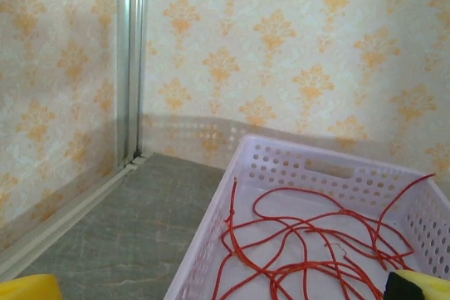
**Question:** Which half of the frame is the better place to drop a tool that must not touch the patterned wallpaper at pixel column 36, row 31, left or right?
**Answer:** Right

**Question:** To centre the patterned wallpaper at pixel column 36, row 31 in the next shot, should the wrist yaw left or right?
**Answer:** Left

